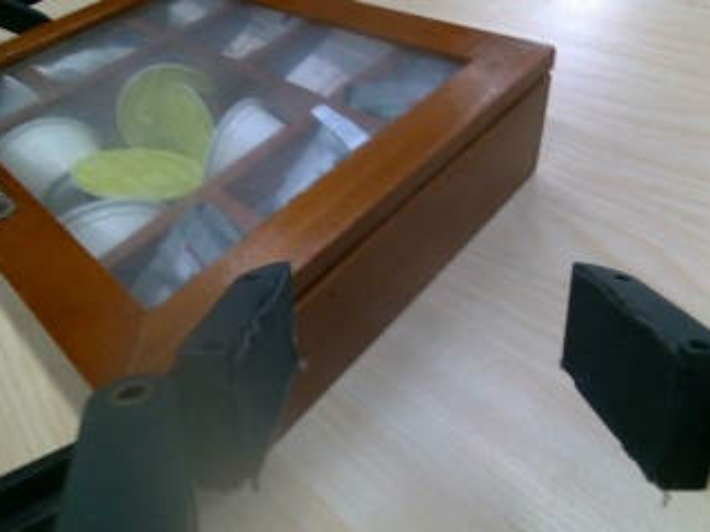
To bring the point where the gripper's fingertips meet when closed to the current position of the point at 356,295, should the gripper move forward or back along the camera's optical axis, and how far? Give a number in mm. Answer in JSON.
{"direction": "forward", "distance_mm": 55}

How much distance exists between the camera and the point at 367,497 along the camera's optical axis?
154mm

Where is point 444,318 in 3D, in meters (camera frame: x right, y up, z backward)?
(0.036, -0.021, -0.191)

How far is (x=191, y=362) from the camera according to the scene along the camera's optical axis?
0.068m

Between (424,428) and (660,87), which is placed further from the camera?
(660,87)

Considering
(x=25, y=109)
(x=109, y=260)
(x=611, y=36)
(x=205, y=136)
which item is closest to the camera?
(x=109, y=260)

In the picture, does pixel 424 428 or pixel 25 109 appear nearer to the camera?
pixel 424 428

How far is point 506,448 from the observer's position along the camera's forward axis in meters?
0.156

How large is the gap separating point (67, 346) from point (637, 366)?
0.465 feet

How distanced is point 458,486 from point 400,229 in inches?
3.40

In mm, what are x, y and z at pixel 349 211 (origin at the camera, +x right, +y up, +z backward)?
(-1, 17, -153)

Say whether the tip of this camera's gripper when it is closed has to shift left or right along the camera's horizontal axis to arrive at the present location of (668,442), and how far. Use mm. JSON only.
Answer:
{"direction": "right", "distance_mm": 31}

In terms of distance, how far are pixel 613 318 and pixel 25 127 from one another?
256 mm

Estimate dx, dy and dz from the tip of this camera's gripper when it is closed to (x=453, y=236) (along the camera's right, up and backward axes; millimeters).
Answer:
(25, 19, -89)

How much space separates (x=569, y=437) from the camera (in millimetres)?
155

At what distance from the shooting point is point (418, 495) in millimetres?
152

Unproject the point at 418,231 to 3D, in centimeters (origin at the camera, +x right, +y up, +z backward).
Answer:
(2.4, 1.3, -17.8)

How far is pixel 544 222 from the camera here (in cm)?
21.5

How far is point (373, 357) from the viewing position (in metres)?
0.186

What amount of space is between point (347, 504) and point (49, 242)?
0.433 ft

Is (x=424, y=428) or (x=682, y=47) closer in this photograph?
(x=424, y=428)

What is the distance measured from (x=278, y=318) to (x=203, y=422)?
23 millimetres

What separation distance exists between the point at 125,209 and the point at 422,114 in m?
0.116

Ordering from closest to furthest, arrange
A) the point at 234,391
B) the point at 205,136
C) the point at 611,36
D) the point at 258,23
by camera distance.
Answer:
the point at 234,391
the point at 205,136
the point at 258,23
the point at 611,36

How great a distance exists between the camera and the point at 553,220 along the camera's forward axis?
0.704 ft

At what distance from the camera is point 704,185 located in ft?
0.698

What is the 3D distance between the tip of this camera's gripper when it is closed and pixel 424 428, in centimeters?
7.3
